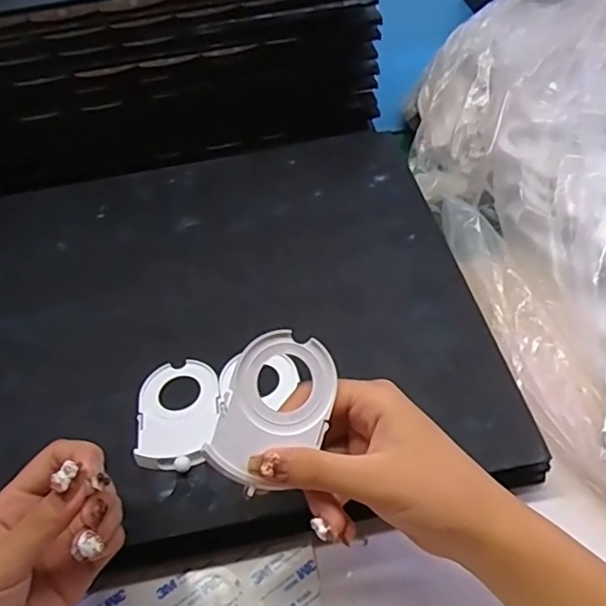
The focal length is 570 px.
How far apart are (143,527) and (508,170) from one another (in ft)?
1.340

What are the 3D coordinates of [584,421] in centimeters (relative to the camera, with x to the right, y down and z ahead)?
(17.9, 7.5, 35.9)

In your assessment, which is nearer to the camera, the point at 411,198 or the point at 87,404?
the point at 87,404

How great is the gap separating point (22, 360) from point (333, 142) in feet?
1.158

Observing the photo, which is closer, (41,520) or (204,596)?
(41,520)

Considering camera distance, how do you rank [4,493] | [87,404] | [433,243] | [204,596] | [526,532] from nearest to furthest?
[526,532]
[4,493]
[204,596]
[87,404]
[433,243]

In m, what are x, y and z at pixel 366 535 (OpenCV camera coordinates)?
(0.040, 0.148, 0.361)

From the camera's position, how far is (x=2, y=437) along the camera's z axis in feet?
1.297

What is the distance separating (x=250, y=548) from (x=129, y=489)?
0.086 m

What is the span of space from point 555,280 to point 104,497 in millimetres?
352

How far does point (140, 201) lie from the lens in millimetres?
535

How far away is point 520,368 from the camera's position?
1.326 feet

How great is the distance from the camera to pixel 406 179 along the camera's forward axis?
0.527 meters

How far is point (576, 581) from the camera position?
26.2 cm

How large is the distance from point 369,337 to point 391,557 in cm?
14.6

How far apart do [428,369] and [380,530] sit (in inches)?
4.37

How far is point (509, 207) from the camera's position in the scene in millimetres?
494

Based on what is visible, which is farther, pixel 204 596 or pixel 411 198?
pixel 411 198

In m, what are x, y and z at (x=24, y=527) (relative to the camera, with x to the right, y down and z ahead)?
(-0.136, 0.110, 0.277)

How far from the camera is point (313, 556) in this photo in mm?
355

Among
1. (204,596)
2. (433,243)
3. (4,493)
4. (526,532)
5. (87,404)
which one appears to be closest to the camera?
(526,532)

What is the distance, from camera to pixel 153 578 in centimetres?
35.7

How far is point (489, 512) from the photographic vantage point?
0.876 ft
